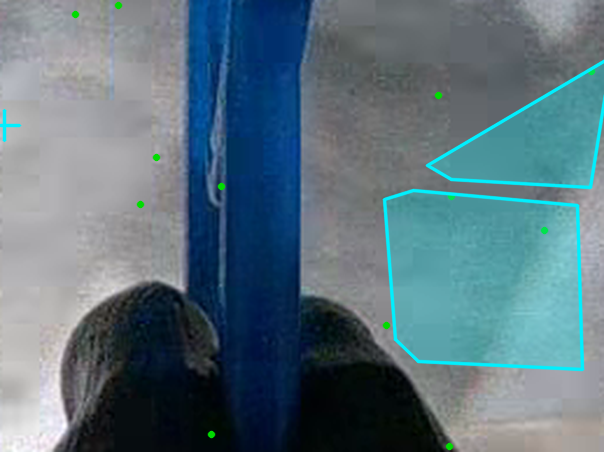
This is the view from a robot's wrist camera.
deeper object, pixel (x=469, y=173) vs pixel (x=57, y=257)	Pixel (x=469, y=173)
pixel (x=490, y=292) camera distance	81.7 cm
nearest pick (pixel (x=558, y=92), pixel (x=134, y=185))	Pixel (x=134, y=185)
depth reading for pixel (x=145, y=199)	75.8 cm
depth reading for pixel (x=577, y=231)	85.9 cm
